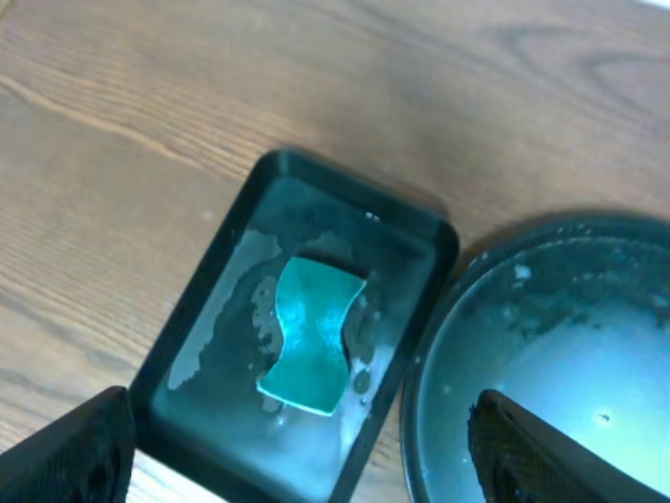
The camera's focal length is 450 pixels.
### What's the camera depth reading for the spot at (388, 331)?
39.6 cm

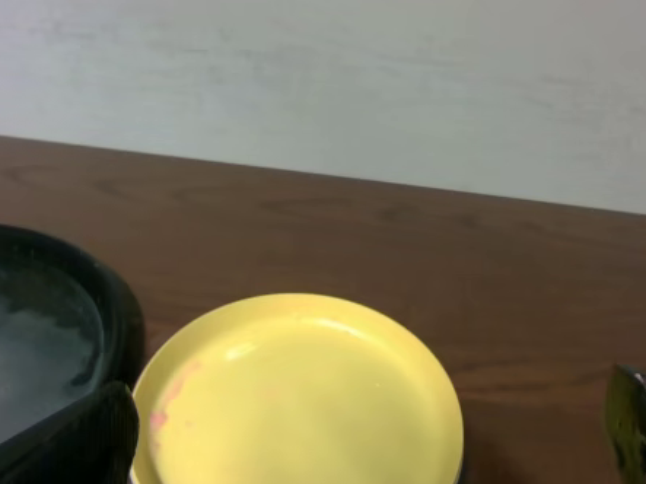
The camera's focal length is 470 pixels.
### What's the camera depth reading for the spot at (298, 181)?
61.2 cm

